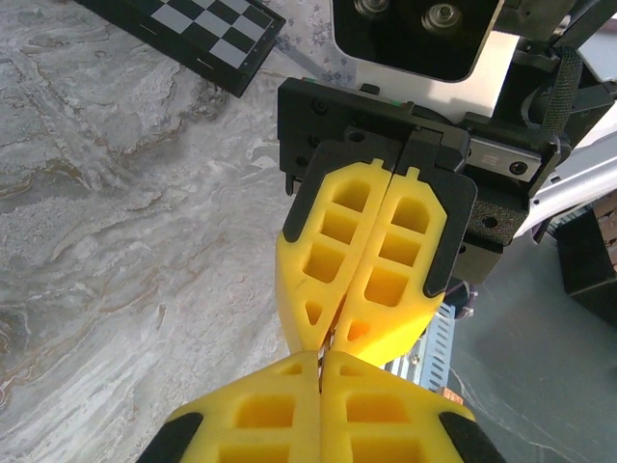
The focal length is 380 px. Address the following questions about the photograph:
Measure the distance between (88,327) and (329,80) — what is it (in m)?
0.56

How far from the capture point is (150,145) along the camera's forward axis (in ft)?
1.40

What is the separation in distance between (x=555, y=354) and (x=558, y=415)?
9.5cm

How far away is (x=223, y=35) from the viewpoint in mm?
514

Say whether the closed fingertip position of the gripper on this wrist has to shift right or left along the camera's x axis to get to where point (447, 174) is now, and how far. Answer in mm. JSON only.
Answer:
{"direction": "right", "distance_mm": 41}

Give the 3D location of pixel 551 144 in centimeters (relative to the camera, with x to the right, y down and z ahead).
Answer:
(8.3, -3.0, 13.0)

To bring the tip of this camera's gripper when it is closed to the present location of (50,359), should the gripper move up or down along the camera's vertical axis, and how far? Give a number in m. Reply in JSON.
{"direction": "down", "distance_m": 0.064}

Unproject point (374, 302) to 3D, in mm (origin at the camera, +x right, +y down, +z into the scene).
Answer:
(17, 19, 104)

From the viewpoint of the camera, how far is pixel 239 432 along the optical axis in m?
0.06

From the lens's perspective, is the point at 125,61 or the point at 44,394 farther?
the point at 125,61

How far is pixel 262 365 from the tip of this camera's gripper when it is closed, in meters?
0.29

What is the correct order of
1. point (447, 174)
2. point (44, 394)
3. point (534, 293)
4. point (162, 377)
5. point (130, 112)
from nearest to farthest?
point (447, 174), point (44, 394), point (162, 377), point (130, 112), point (534, 293)

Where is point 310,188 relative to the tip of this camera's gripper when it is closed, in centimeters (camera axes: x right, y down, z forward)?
(-0.2, -4.9, 2.5)

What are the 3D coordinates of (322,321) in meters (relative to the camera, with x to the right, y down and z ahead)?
(0.003, 0.024, 0.103)

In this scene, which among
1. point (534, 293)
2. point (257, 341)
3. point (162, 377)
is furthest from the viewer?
point (534, 293)

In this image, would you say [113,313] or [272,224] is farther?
[272,224]

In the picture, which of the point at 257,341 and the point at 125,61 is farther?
the point at 125,61

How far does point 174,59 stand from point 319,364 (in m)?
0.53

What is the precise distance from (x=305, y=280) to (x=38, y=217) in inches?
13.14

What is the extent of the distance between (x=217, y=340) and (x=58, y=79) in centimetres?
33.3

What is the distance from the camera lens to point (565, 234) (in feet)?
2.44

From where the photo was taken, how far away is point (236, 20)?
21.43 inches

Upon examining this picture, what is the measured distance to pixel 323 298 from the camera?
0.345 feet

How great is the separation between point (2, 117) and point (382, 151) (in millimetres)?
410

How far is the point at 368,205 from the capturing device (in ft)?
0.38

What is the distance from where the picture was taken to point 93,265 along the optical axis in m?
0.34

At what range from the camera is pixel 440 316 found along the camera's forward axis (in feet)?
1.67
